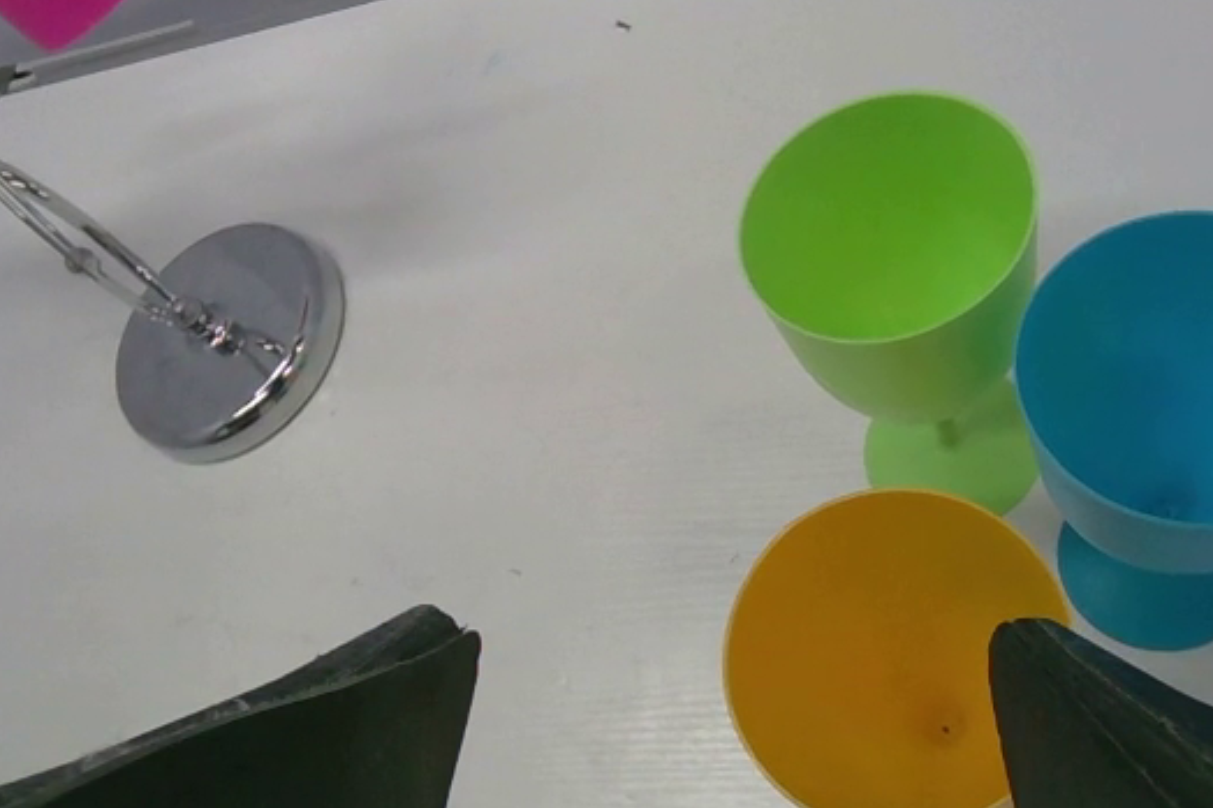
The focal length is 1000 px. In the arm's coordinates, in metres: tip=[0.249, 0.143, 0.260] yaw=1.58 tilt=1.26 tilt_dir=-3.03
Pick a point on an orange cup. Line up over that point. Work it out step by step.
Orange cup: pixel (899, 573)
Spot straight below the gripper: (926, 780)
Error right in the picture ≈ 0.004 m
Error up in the picture ≈ 0.050 m
Picture right, in the arm's axes = (cos(yaw), sin(yaw)) = (cos(1.58), sin(1.58)) = (-0.009, 1.000)
Picture up, in the arm's axes = (-sin(yaw), cos(yaw)) = (-1.000, -0.009)
Move = error right × picture right + error up × picture up = 0.004 × (-0.009, 1.000) + 0.050 × (-1.000, -0.009) = (-0.050, 0.004) m
Goal = tip + move = (0.249, 0.143) + (-0.050, 0.004) = (0.199, 0.147) m
Distance to move = √((-0.050)² + 0.004²) = 0.050 m
Lined up before the move (within 0.02 m)? 0.050 ≥ 0.02, so no
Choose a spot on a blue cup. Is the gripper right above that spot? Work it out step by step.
Blue cup: pixel (1204, 346)
Spot straight below the gripper: (926, 780)
Error right in the picture ≈ 0.095 m
Error up in the picture ≈ 0.113 m
Picture right, in the arm's axes = (cos(yaw), sin(yaw)) = (cos(1.58), sin(1.58)) = (-0.009, 1.000)
Picture up, in the arm's axes = (-sin(yaw), cos(yaw)) = (-1.000, -0.009)
Move = error right × picture right + error up × picture up = 0.095 × (-0.009, 1.000) + 0.113 × (-1.000, -0.009) = (-0.114, 0.094) m
Goal = tip + move = (0.249, 0.143) + (-0.114, 0.094) = (0.135, 0.237) m
Distance to move = √((-0.114)² + 0.094²) = 0.148 m
Lined up (within 0.02 m)? 0.148 ≥ 0.02, so no
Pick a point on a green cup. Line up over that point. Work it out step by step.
Green cup: pixel (892, 207)
Spot straight below the gripper: (926, 780)
Error right in the picture ≈ 0.011 m (measured parallel to the ground, though from here the point appears left of the landing spot)
Error up in the picture ≈ 0.169 m
Picture right, in the arm's axes = (cos(yaw), sin(yaw)) = (cos(1.58), sin(1.58)) = (-0.009, 1.000)
Picture up, in the arm's axes = (-sin(yaw), cos(yaw)) = (-1.000, -0.009)
Move = error right × picture right + error up × picture up = 0.011 × (-0.009, 1.000) + 0.169 × (-1.000, -0.009) = (-0.169, 0.009) m
Goal = tip + move = (0.249, 0.143) + (-0.169, 0.009) = (0.080, 0.152) m
Distance to move = √((-0.169)² + 0.009²) = 0.169 m
Lined up before the move (within 0.02 m)? 0.169 ≥ 0.02, so no
